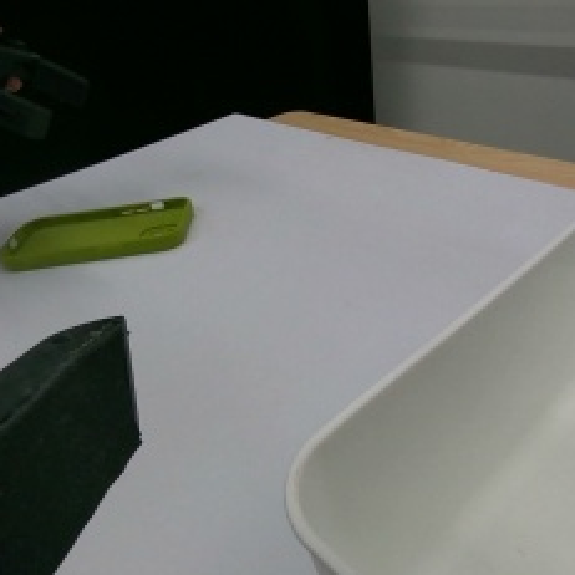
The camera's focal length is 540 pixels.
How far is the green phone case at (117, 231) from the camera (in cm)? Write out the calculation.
Real span ≈ 15.6 cm
Opposite edges: (0, 249), (189, 220)
Span in pixels = √((189 − 0)² + (249 − 220)²) = 191 px
Distance = focal length × real span / span in pixels = 540 × 15.6 / 191 = 44.1 cm
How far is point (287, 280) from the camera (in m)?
0.372
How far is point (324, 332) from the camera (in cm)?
31.9
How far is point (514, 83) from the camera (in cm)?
150.4
